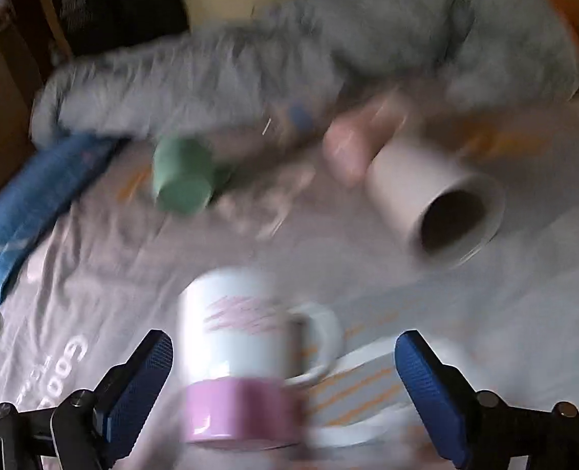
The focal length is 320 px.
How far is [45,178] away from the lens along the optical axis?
529 millimetres

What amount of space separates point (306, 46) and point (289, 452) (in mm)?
669

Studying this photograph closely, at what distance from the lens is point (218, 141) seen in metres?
0.58

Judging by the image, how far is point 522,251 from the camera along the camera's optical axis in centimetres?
21.8

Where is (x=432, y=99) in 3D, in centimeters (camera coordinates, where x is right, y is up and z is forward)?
(26.0, 24.8, 49.1)

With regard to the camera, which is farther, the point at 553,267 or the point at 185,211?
the point at 185,211

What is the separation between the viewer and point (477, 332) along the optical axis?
0.606ft

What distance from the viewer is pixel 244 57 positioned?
21.91 inches

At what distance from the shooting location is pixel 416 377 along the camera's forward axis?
9.0 centimetres

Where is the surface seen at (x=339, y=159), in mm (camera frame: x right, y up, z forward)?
(60, 92, 372)

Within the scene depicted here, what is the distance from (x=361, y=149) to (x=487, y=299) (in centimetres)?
19.9

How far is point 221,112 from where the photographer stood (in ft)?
1.89

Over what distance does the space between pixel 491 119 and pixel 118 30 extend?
3.788 ft

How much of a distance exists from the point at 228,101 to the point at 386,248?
1.491 feet

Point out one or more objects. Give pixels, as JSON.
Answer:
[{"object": "white-and-pink mug", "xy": [243, 357]}]

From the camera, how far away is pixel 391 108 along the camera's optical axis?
0.33 metres

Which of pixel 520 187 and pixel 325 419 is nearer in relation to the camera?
pixel 325 419

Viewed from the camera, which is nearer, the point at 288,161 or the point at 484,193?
the point at 484,193
